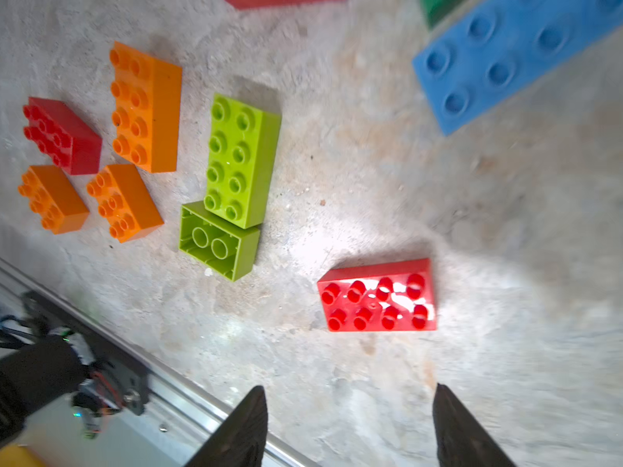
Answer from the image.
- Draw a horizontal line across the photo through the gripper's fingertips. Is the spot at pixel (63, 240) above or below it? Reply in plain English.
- In the photo, the spot at pixel (63, 240) is above the gripper's fingertips.
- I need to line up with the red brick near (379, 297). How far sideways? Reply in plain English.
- Taken left-right from the claw, the red brick near (379, 297) is located 1.7 centimetres right.
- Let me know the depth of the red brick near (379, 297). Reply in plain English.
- The camera's distance to the red brick near (379, 297) comes out to 14.9 centimetres.
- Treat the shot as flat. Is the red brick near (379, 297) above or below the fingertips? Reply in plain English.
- The red brick near (379, 297) appears above the fingertips in the shot.
